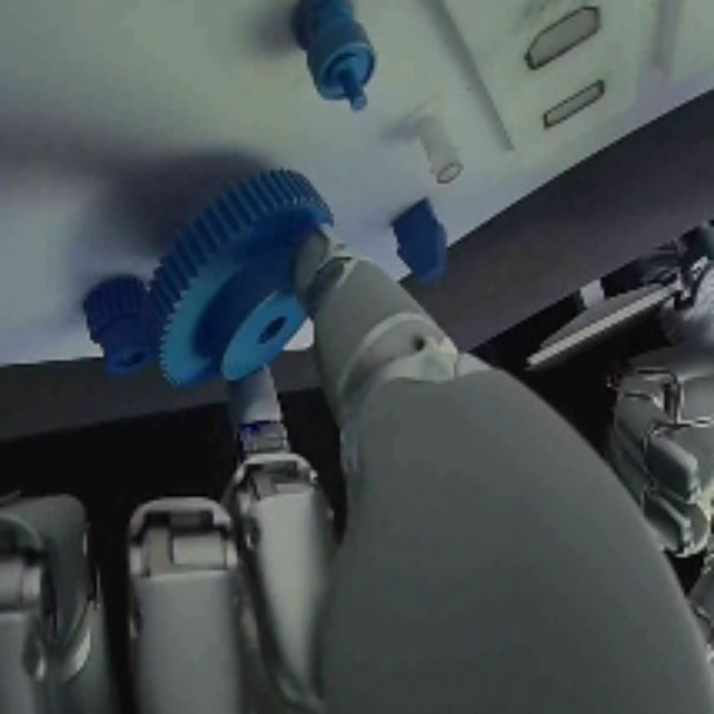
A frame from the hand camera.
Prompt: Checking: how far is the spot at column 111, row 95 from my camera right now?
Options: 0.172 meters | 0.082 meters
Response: 0.082 meters

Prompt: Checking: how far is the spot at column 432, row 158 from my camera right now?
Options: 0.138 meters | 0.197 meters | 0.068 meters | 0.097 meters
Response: 0.138 meters

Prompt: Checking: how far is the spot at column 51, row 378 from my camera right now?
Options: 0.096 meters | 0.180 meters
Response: 0.180 meters

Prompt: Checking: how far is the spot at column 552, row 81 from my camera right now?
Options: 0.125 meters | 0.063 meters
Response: 0.125 meters

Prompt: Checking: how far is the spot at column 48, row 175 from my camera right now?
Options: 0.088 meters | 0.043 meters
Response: 0.088 meters

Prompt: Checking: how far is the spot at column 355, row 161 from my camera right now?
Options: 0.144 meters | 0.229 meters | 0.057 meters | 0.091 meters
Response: 0.144 meters

